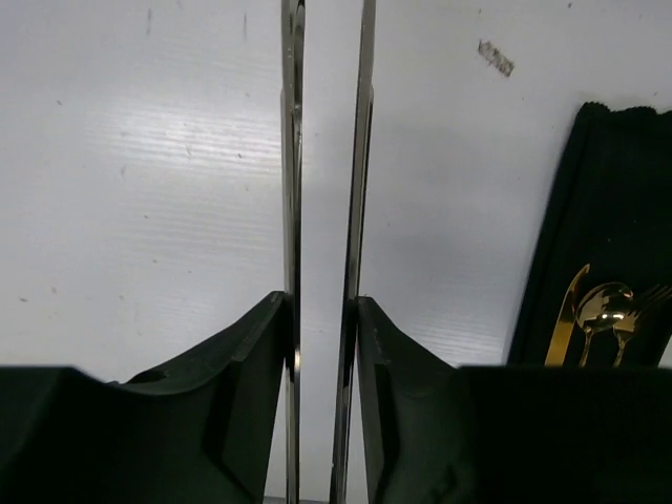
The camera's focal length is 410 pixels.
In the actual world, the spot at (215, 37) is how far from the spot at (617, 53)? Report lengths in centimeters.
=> 28.0 cm
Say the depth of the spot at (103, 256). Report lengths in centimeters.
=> 31.2 cm
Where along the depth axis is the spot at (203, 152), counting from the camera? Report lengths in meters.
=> 0.296 m
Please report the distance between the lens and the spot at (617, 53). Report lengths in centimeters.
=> 28.7 cm
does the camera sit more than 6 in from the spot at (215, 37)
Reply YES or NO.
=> YES
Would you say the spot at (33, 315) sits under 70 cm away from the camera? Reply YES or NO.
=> YES
